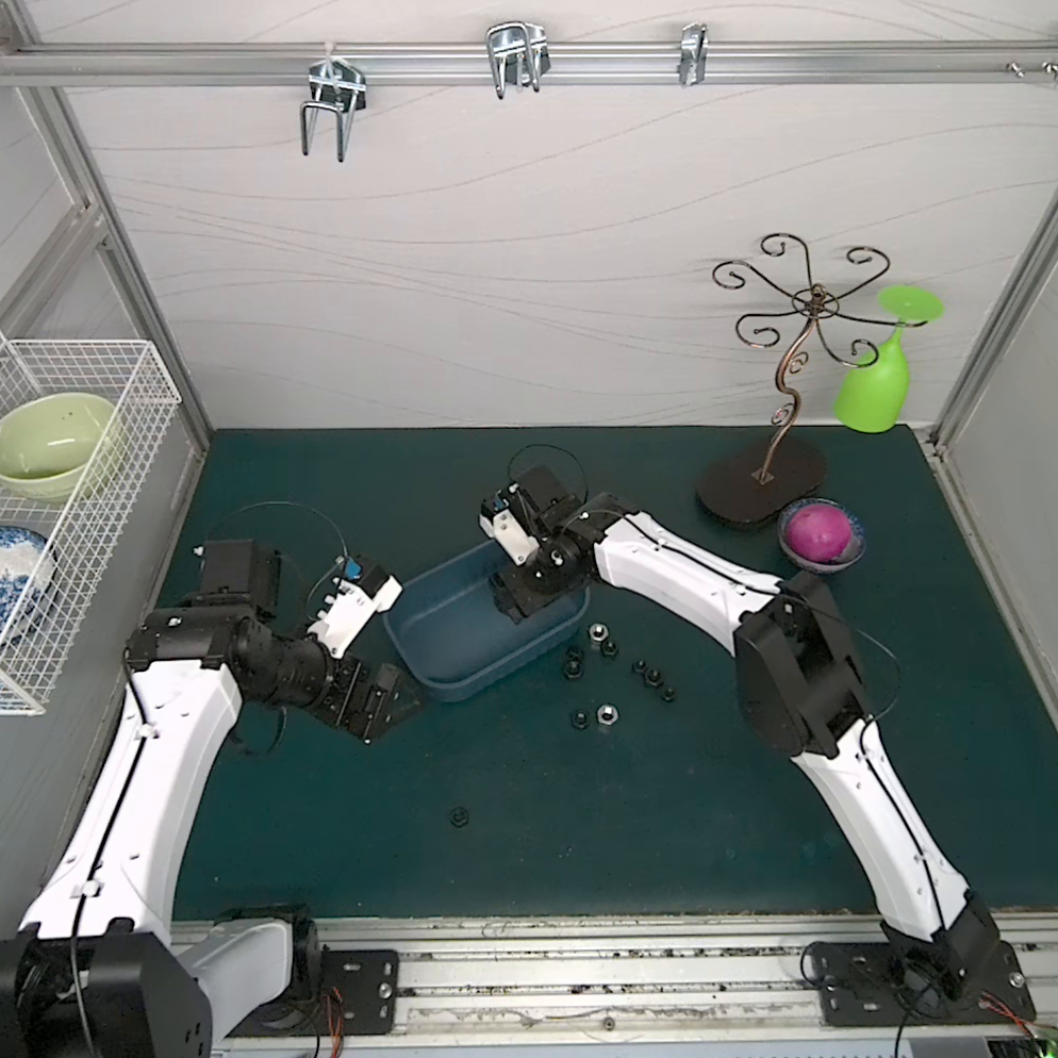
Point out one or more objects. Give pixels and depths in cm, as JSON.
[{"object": "dark metal jewelry stand", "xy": [743, 499], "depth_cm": 113.6}, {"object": "green plastic goblet", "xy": [871, 397], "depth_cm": 96.7}, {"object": "metal double hook", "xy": [336, 84], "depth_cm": 79.8}, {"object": "small metal hook", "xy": [691, 63], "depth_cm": 79.0}, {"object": "metal hook", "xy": [519, 63], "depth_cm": 76.7}, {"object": "green ceramic bowl", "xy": [42, 448], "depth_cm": 73.2}]
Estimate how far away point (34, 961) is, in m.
0.404
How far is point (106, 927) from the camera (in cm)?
40.1
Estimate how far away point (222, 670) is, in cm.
53.4
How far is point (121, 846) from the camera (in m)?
0.432
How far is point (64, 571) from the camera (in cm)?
62.9
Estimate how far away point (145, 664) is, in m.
0.529
